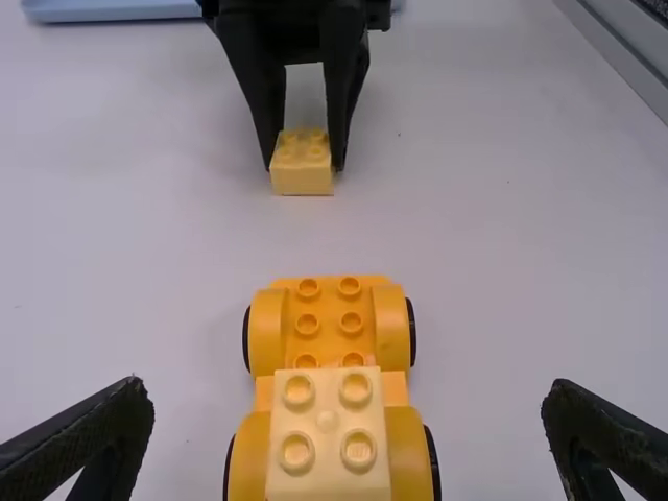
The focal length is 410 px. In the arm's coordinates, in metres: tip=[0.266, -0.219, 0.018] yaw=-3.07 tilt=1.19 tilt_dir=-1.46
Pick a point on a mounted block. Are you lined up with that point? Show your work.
Mounted block: pixel (329, 444)
Going straight down, the gripper lands at: (351, 431)
Error right in the image ≈ -0.006 m
Error up in the image ≈ -0.003 m
Image right, in the arm's axes = (cos(yaw), sin(yaw)) = (cos(-3.07), sin(-3.07)) = (-0.997, -0.072)
Image up, in the arm's axes = (-sin(yaw), cos(yaw)) = (0.072, -0.997)
Move = error right × image right + error up × image up = -0.006 × (-0.997, -0.072) + (-0.003) × (0.072, -0.997) = (0.006, 0.003) m
New position = tip + move = (0.266, -0.219) + (0.006, 0.003) = (0.272, -0.216) m
Length of the move = √(0.006² + 0.003²) = 0.007 m
Lined up (within 0.02 m)? 0.007 < 0.02, so yes
